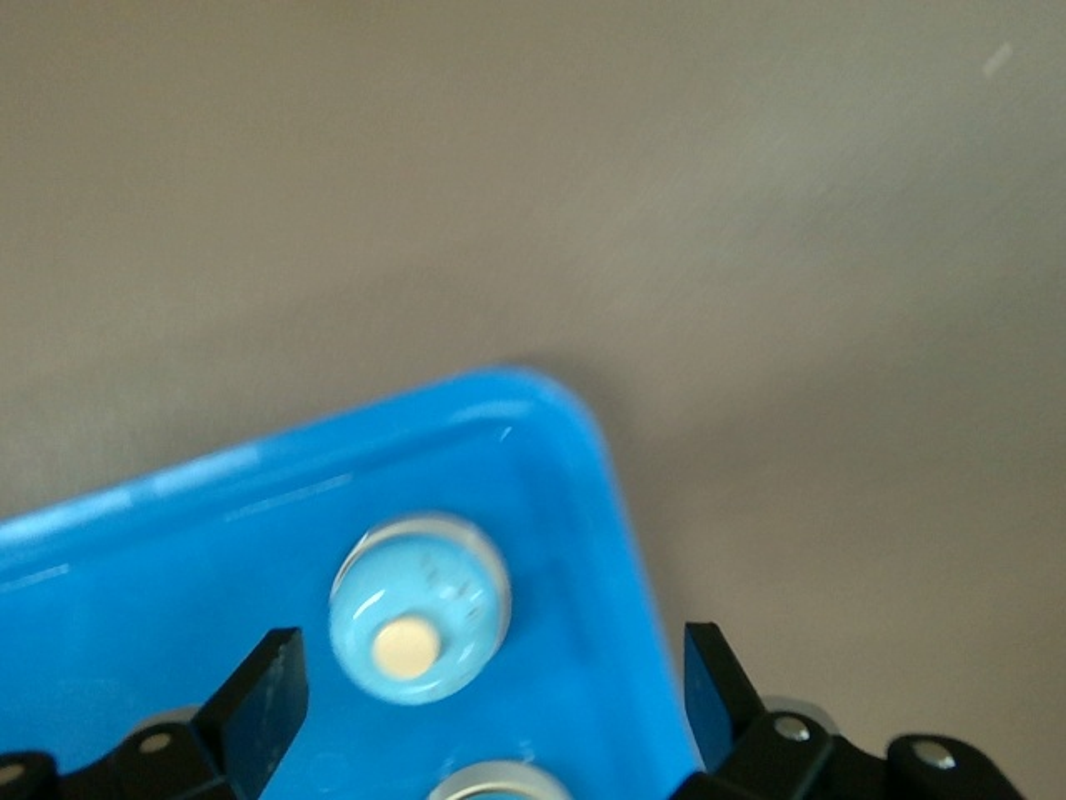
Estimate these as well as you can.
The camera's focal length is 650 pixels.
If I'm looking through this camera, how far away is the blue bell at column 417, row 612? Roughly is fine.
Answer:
It's roughly 21 centimetres from the lens.
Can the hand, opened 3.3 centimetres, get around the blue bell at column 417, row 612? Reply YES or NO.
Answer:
NO
